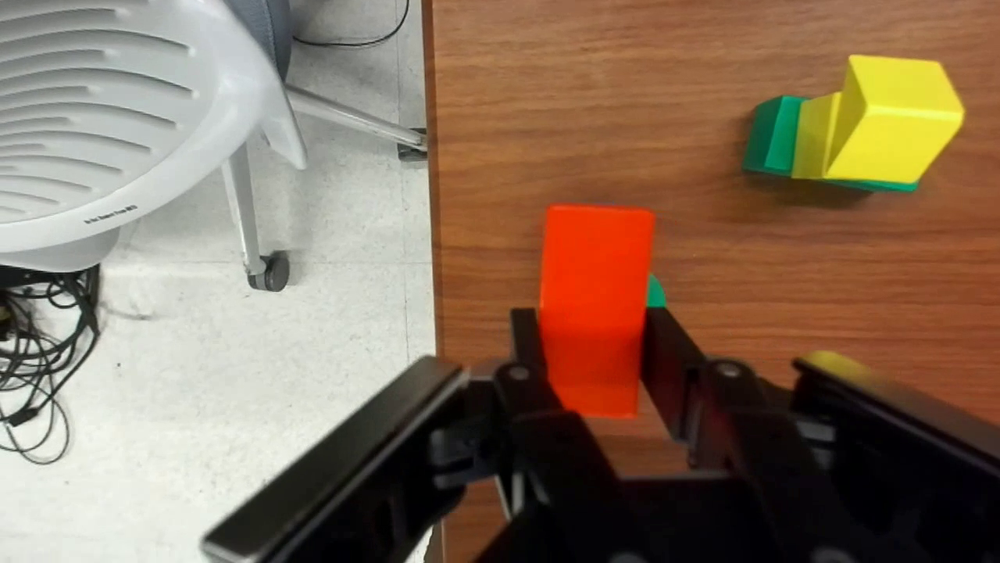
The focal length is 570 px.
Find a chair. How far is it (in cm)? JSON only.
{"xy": [165, 116], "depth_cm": 48.2}
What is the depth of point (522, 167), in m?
0.263
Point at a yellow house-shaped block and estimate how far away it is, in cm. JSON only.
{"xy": [898, 125], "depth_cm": 17.6}
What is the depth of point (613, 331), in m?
0.161
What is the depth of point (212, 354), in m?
1.119
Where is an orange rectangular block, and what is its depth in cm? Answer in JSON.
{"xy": [598, 265], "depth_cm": 15.8}
